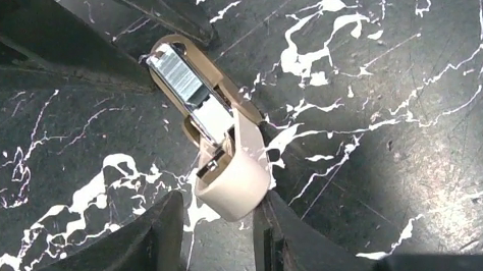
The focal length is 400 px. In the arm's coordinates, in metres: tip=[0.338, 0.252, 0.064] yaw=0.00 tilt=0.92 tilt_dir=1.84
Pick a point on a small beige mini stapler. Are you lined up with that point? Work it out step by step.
Small beige mini stapler: pixel (233, 176)
Where the gripper would land if lowered vertically: (218, 197)
Gap right in the image ≈ 0.014 m
Gap up in the image ≈ 0.009 m
Image right, in the arm's axes = (cos(yaw), sin(yaw)) = (cos(0.00), sin(0.00)) = (1.000, 0.000)
Image up, in the arm's axes = (-sin(yaw), cos(yaw)) = (0.000, 1.000)
Move = gap right · image right + gap up · image up = 0.014 · (1.000, 0.000) + 0.009 · (0.000, 1.000) = (0.014, 0.009) m
New position = tip + move = (0.338, 0.252) + (0.014, 0.009) = (0.352, 0.261) m
Length of the move = √(0.014² + 0.009²) = 0.017 m
Lined up (within 0.02 m)? 0.017 < 0.02, so yes
